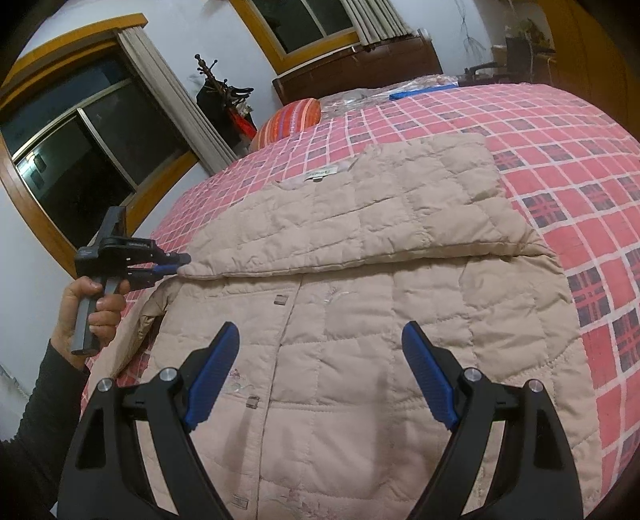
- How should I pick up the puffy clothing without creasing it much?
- Lift it gently with both hands
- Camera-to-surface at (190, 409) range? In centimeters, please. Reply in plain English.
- Depth: 6.1 cm.
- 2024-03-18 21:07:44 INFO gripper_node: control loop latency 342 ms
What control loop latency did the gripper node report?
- The gripper node reported a control loop latency of 342 ms.
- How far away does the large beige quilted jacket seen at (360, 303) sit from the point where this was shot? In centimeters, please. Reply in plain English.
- 19.0 cm, roughly.
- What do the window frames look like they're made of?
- The window frames look like they are made of wood.
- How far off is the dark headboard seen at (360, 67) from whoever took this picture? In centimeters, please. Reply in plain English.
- 190.3 cm, roughly.
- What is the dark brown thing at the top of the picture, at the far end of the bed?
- A headboard
